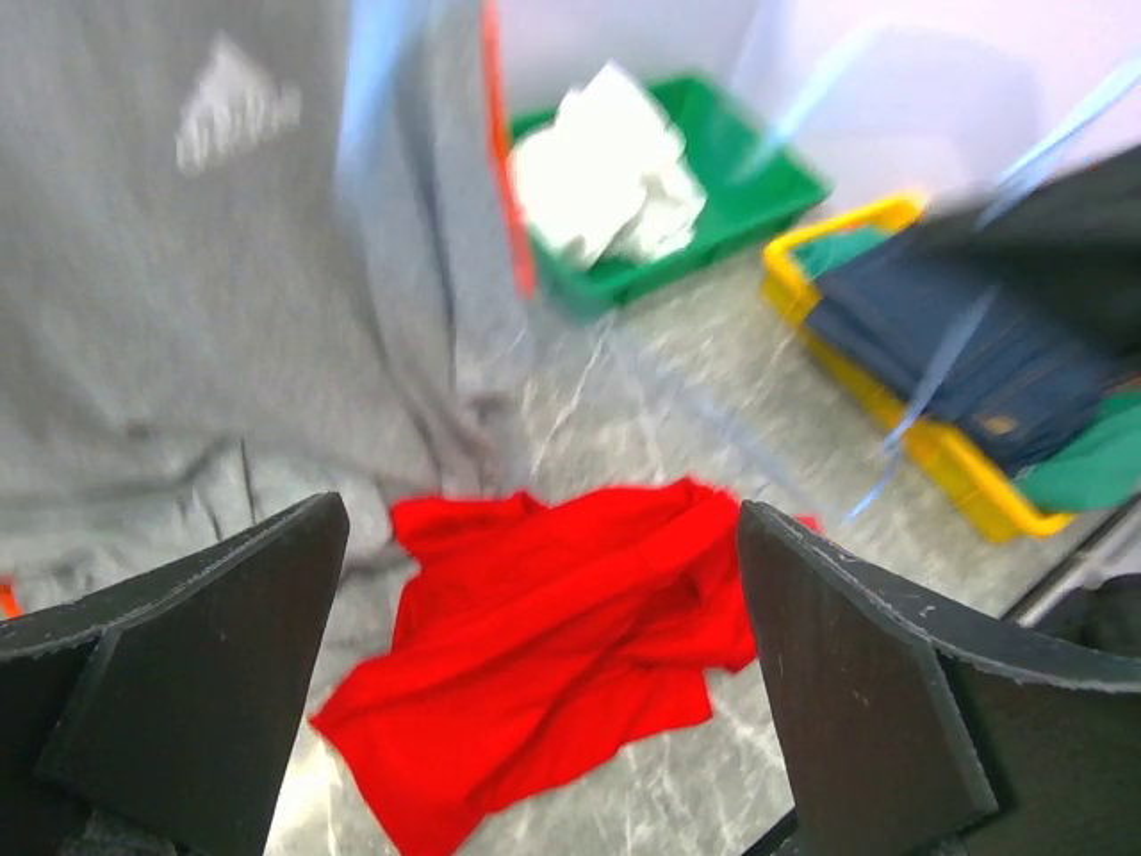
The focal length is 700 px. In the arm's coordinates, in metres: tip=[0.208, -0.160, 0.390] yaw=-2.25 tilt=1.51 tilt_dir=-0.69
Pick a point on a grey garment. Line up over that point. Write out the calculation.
Grey garment: pixel (232, 321)
Spot straight below the gripper: (444, 780)
Gap right in the picture ≈ -0.134 m
Gap up in the picture ≈ 0.169 m
Picture right, in the arm's axes = (cos(yaw), sin(yaw)) = (cos(-2.25), sin(-2.25)) = (-0.628, -0.778)
Picture up, in the arm's axes = (-sin(yaw), cos(yaw)) = (0.778, -0.628)
Move = gap right × picture right + gap up × picture up = -0.134 × (-0.628, -0.778) + 0.169 × (0.778, -0.628) = (0.216, -0.002) m
New position = tip + move = (0.208, -0.160) + (0.216, -0.002) = (0.424, -0.162) m
Length of the move = √(0.216² + (-0.002)²) = 0.216 m
Lined up already (within 0.02 m)? 0.216 ≥ 0.02, so no
